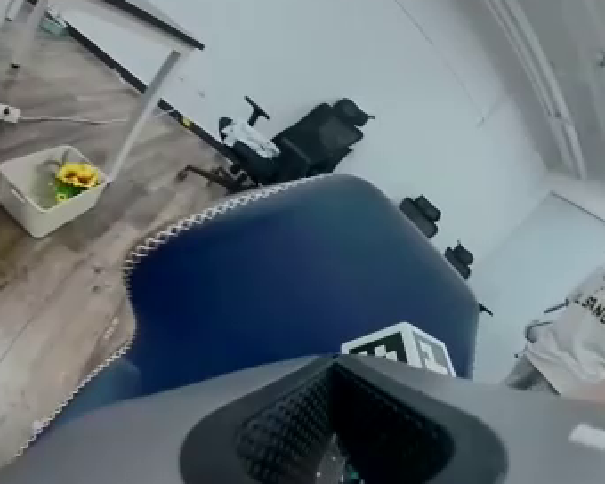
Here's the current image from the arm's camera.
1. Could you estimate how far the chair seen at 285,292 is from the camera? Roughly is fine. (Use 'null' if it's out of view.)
Around 0.3 m
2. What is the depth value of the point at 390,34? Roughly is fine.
Around 2.0 m
